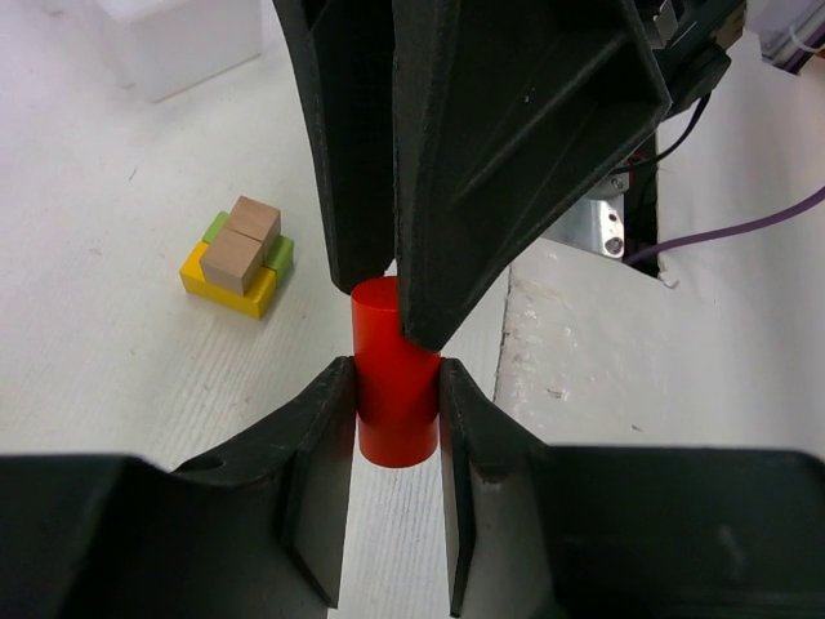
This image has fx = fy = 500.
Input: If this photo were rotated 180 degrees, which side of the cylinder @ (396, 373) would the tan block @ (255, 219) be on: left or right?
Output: Right
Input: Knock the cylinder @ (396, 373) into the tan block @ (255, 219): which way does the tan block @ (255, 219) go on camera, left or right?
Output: Left
